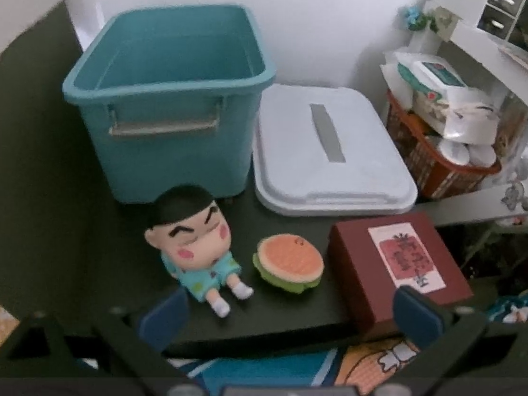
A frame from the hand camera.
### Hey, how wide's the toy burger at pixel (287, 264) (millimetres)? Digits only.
64

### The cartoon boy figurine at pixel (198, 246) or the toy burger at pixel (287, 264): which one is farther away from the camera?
toy burger

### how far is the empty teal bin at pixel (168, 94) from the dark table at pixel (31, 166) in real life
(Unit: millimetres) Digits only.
165

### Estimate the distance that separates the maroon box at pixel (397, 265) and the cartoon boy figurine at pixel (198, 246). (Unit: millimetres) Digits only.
175

